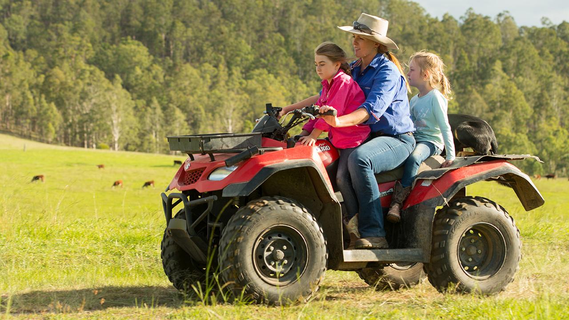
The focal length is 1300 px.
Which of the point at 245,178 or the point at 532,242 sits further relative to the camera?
the point at 532,242

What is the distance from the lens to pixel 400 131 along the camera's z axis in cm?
1120

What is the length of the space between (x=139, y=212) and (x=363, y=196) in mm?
23912

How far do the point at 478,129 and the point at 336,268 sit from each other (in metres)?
2.35

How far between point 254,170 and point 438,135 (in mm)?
2683

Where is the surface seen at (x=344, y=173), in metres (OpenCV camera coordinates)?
(0.49, 0.11, 10.63)

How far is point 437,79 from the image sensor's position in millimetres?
12195

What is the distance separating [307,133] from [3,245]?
4706 millimetres

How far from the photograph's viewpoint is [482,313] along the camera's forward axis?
9.09 meters

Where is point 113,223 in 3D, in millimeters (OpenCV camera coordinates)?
(-2464, 917, 18719)

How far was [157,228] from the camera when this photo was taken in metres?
18.1

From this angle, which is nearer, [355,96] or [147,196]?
[355,96]

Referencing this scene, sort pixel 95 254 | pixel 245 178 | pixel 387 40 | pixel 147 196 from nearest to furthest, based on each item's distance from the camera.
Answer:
pixel 245 178
pixel 387 40
pixel 95 254
pixel 147 196

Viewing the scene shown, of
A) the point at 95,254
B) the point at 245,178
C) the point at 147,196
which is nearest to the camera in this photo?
the point at 245,178

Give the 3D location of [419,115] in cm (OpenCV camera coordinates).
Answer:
(124, -41, 1198)

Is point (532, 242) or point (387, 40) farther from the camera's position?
point (532, 242)

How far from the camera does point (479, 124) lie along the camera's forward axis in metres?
12.1

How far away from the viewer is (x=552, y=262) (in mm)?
14359

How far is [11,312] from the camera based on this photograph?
31.6 ft

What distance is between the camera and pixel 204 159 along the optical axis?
10.6m

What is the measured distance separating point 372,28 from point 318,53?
0.90 m

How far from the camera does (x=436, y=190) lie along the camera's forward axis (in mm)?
10945

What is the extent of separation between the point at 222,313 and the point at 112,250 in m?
6.25
